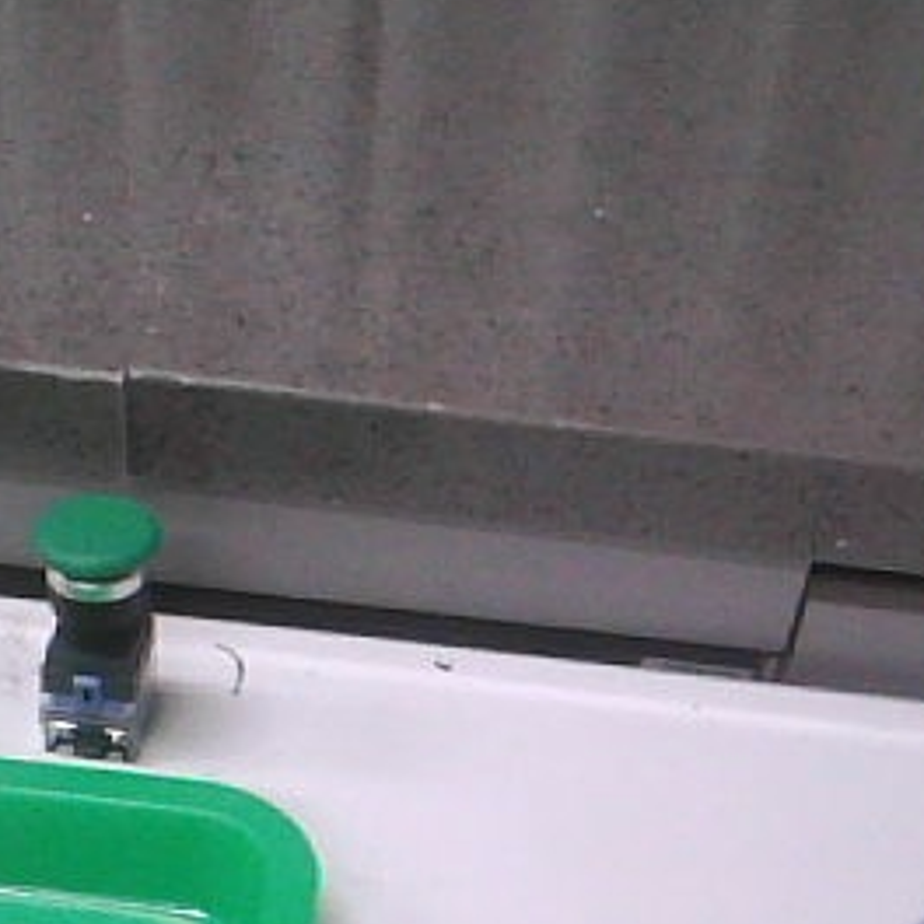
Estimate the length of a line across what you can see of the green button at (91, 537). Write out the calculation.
Physical span: about 3.5 cm
Edge pixels: (36, 537), (159, 537)
Span in the image = 159 - 36 = 123 px
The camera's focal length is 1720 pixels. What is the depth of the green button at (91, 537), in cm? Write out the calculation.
Depth = focal length * physical span / span in the image = 1720 * 3.5 / 123 = 48.9 cm
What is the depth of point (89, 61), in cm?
74.6
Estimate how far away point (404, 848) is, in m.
0.513
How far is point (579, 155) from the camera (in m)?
0.709
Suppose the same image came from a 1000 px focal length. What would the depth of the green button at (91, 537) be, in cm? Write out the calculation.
Depth = focal length * physical span / span in the image = 1000 * 3.5 / 123 = 28.5 cm
